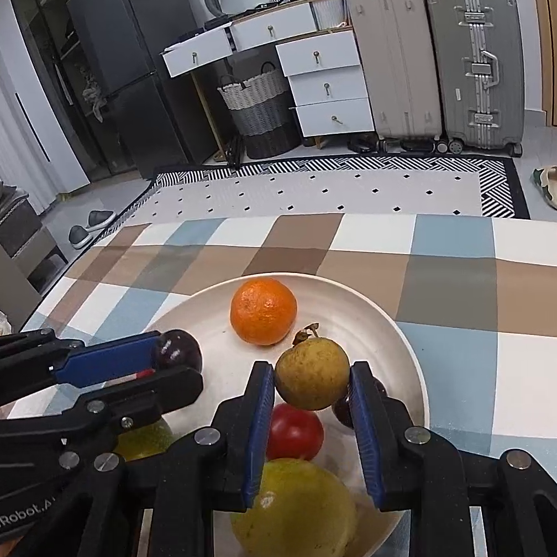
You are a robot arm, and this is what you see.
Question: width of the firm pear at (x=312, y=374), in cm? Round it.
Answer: 3 cm

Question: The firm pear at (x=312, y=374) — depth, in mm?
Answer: 114 mm

